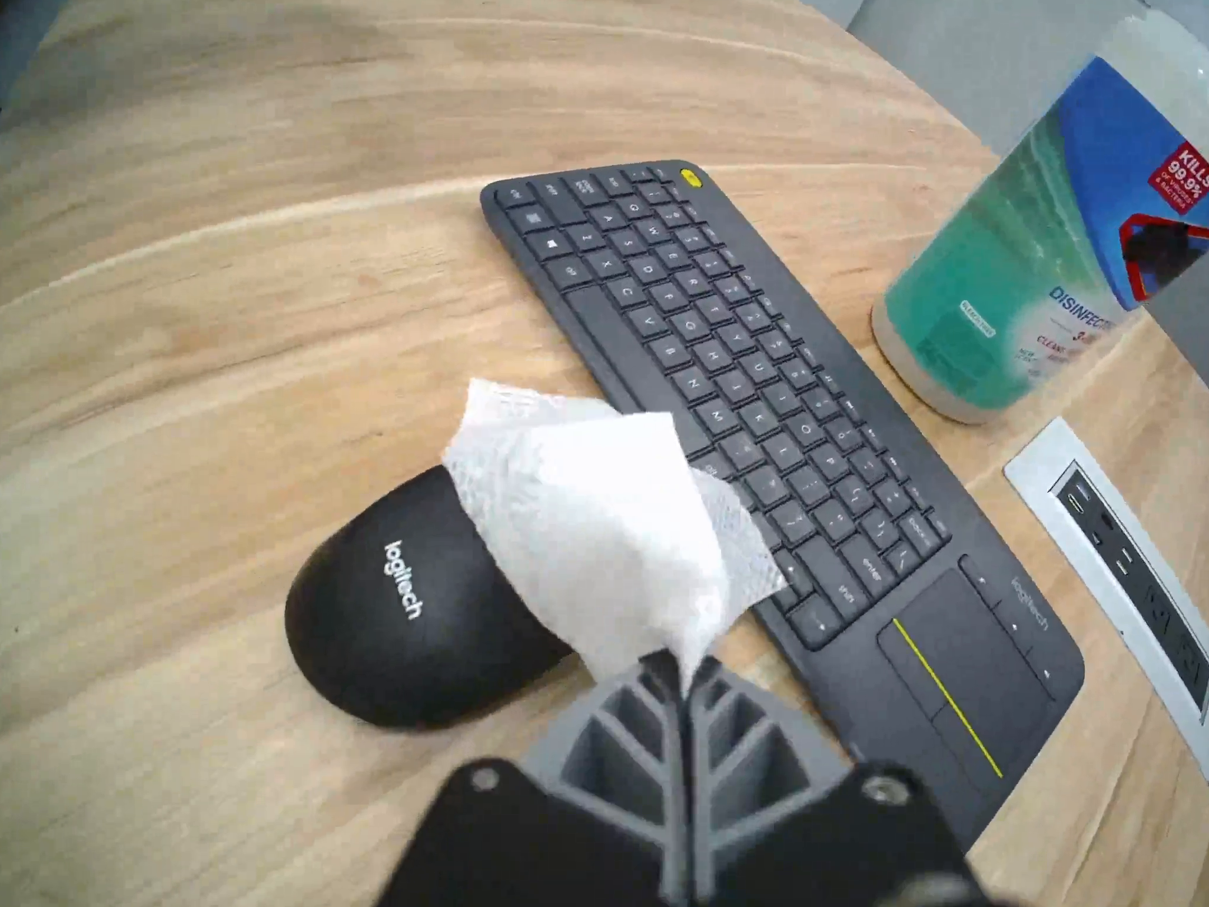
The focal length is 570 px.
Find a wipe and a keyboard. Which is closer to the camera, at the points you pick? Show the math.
Wipe: at (634, 552), depth ≈ 12.0 cm
Keyboard: at (911, 621), depth ≈ 22.7 cm
Compare the depths: 12.0 < 22.7
Answer: wipe
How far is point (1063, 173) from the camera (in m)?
0.225
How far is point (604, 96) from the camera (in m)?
0.363
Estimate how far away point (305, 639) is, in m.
0.138
